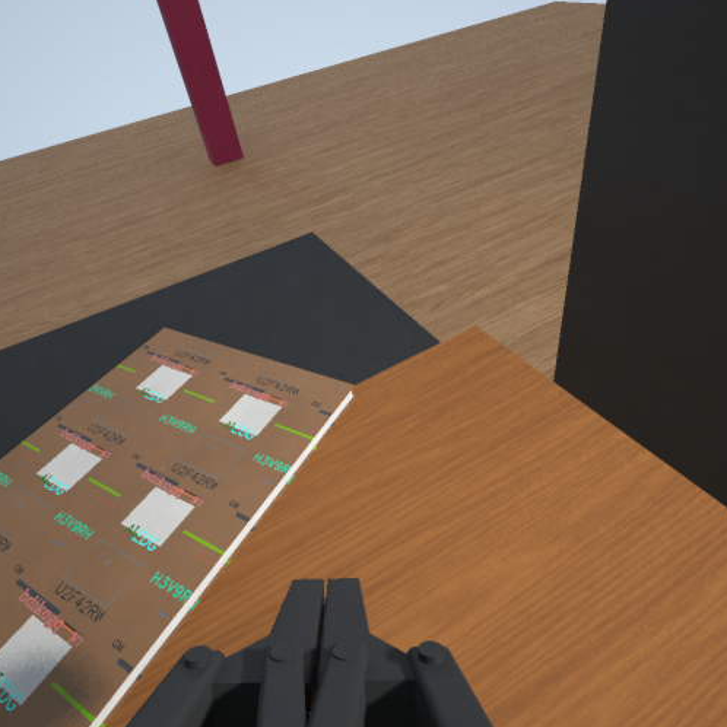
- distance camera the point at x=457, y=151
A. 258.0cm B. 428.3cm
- A
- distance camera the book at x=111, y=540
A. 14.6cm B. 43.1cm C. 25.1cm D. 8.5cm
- C
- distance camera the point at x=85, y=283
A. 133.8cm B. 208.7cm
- B
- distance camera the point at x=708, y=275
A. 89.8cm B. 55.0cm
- B
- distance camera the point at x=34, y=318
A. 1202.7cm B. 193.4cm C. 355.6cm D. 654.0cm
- B
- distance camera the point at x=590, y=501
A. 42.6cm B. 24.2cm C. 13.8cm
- B
